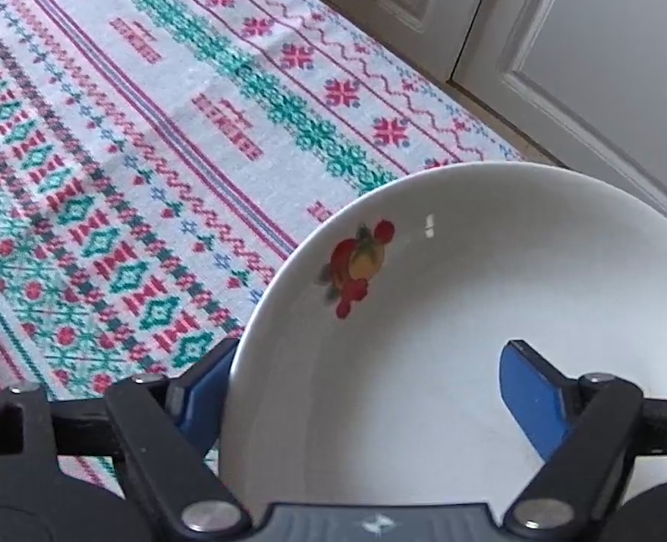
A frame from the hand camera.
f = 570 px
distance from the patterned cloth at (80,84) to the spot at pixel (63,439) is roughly 19.0 centimetres
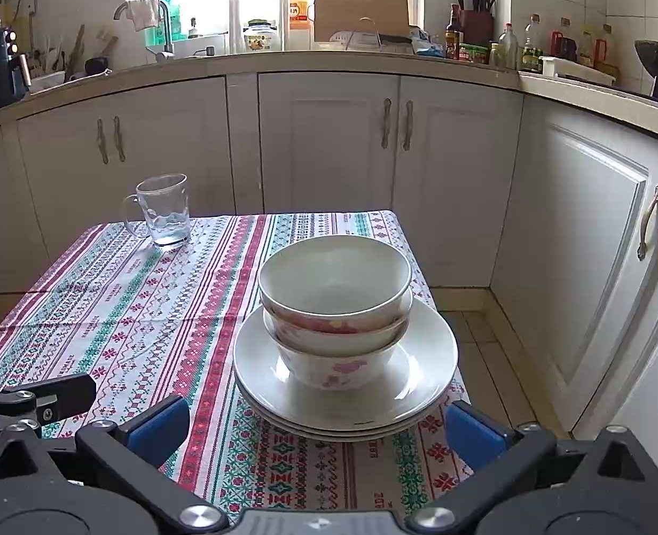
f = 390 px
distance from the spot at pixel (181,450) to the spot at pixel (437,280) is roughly 117.6 centimetres
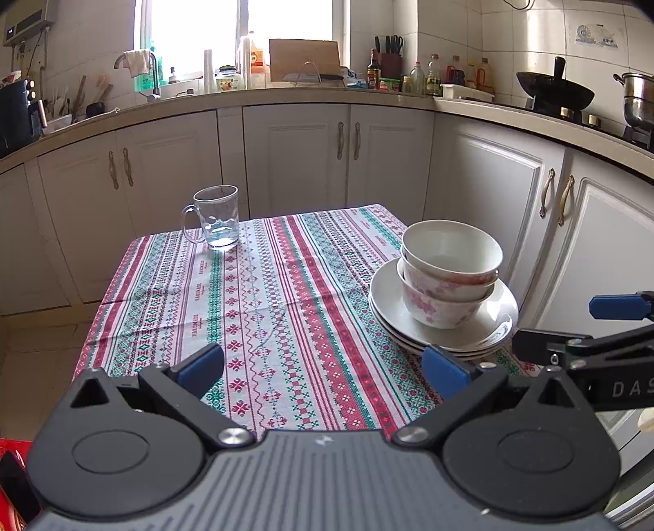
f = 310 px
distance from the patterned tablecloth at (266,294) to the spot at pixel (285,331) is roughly 8.1 centimetres
